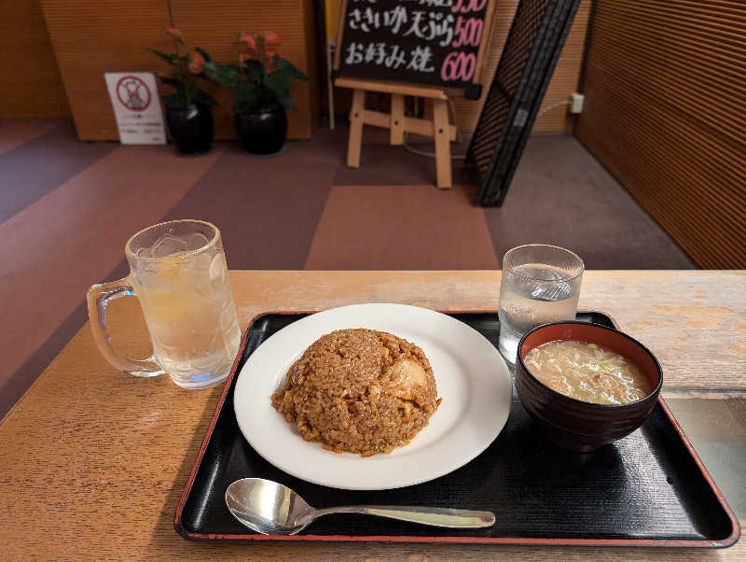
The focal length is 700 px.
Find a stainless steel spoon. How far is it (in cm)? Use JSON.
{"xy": [298, 513], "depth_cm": 50.9}
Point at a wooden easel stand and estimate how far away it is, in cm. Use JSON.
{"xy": [401, 121], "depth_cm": 211.1}
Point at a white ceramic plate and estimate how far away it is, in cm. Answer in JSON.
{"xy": [429, 448], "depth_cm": 54.2}
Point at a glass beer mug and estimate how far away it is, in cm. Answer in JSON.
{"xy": [175, 304], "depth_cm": 60.1}
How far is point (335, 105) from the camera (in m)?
2.92
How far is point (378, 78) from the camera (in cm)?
203.0
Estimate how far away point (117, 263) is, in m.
1.65
